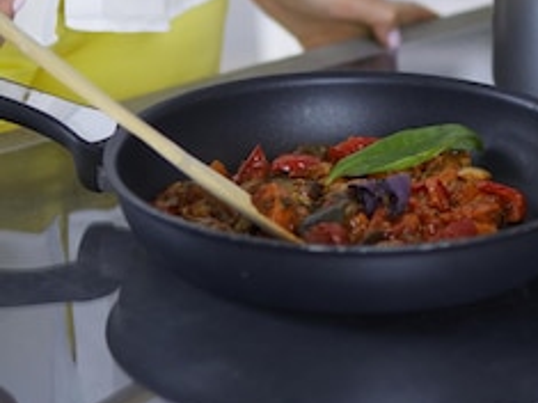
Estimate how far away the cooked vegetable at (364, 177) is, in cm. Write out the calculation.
Edges: (169, 214), (493, 175)
Actual size: about 19.4 cm
Size in pixels = sqrt((493 - 169)^2 + (214 - 175)^2) = 326 px
Focal length: about 2010 px
Distance from the camera = focal length * actual size / size in pixels = 2010 * 19.4 / 326 = 119.6 cm
